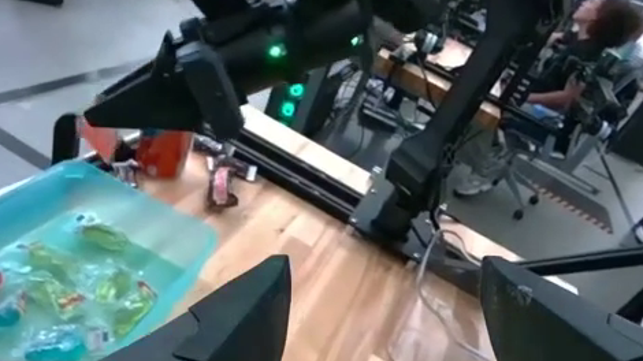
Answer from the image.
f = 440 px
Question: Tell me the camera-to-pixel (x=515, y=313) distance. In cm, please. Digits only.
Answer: 8.5

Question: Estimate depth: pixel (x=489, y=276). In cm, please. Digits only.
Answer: 9.8

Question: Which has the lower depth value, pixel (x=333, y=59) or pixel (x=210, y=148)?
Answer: pixel (x=333, y=59)

